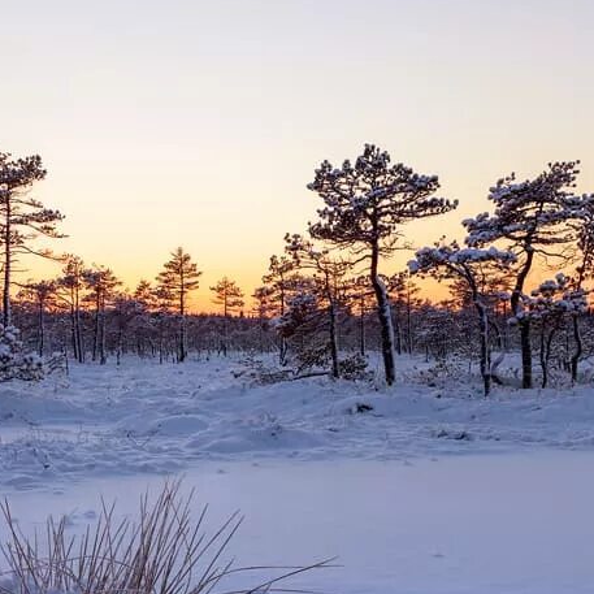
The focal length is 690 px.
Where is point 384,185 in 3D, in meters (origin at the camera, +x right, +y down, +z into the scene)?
(2.72, -3.35, 21.80)

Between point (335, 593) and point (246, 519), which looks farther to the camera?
point (246, 519)

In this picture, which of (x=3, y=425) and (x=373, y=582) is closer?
(x=373, y=582)

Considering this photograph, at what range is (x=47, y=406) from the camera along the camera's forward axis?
57.3 feet

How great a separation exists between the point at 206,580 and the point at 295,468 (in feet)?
23.5

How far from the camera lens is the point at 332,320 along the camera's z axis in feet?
79.4

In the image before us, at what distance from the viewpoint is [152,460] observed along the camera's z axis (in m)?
9.63

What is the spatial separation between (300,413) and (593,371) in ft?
66.8

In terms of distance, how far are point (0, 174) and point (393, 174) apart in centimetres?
1472

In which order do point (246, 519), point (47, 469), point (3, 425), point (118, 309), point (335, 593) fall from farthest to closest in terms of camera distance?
point (118, 309)
point (3, 425)
point (47, 469)
point (246, 519)
point (335, 593)

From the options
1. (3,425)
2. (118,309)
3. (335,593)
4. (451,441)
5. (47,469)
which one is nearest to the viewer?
(335,593)

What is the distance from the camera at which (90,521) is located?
593 cm

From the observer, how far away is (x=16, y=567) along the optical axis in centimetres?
235

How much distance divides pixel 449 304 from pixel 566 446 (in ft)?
145

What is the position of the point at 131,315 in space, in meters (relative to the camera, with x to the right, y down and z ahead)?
(-15.26, 1.94, 64.92)

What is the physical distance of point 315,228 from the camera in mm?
22609

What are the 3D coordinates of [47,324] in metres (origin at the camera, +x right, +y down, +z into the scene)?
(-27.64, 3.36, 78.01)

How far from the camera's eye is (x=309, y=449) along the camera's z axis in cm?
1114

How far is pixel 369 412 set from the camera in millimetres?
15895

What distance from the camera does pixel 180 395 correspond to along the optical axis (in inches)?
873

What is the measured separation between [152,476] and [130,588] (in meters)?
6.65

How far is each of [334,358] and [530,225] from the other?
7.82 metres

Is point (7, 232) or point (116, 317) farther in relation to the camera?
point (116, 317)
